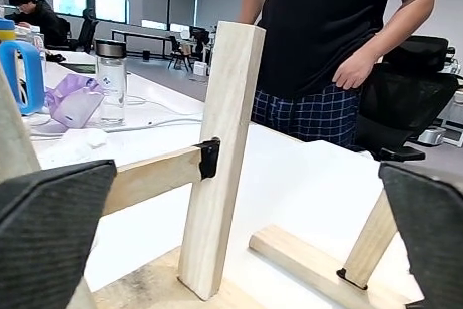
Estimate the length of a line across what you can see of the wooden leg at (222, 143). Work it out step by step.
Real size ≈ 21.6 cm
Endpoints: (197, 294), (242, 24)
Apparent size = √((242 − 197)² + (294 − 24)²) = 274 px
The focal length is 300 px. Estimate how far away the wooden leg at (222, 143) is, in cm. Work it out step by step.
Distance from the camera = focal length × real size ÷ apparent size = 300 × 21.6 ÷ 274 = 23.6 cm
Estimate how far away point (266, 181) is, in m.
0.519
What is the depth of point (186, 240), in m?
0.253
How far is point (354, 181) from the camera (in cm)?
56.3
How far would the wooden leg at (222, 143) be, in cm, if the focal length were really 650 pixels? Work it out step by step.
Distance from the camera = focal length × real size ÷ apparent size = 650 × 21.6 ÷ 274 = 51.2 cm
